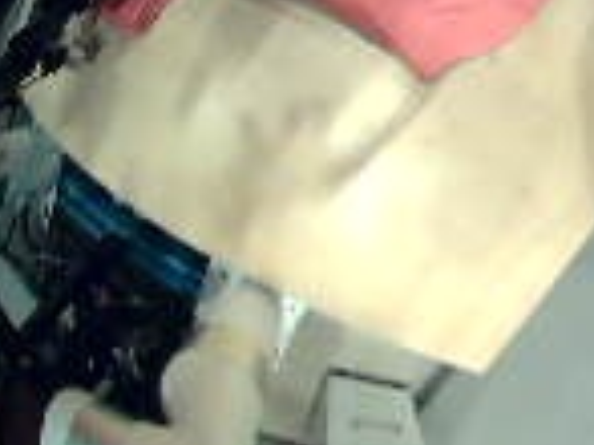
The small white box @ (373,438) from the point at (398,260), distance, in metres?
0.97
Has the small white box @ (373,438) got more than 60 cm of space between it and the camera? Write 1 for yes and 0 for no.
1
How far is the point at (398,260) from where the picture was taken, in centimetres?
34
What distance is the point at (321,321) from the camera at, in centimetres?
126
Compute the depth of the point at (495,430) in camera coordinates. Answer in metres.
0.70
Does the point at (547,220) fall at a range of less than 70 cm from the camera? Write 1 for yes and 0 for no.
1
